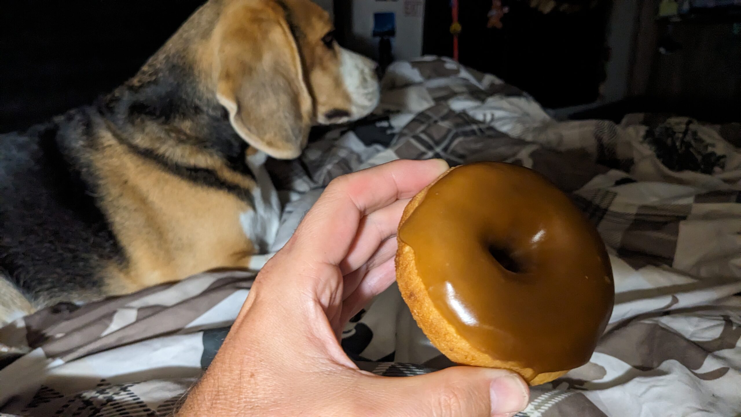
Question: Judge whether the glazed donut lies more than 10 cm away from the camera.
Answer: yes

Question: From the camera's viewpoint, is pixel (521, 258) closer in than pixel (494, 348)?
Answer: no

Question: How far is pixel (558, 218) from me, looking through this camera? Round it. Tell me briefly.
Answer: Close to 20 cm.

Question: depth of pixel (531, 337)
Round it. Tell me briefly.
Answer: Approximately 17 cm.

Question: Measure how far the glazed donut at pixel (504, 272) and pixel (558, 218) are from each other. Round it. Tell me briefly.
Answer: It comes to 4 cm.

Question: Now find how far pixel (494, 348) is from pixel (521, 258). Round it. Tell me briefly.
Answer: 4 cm or so.

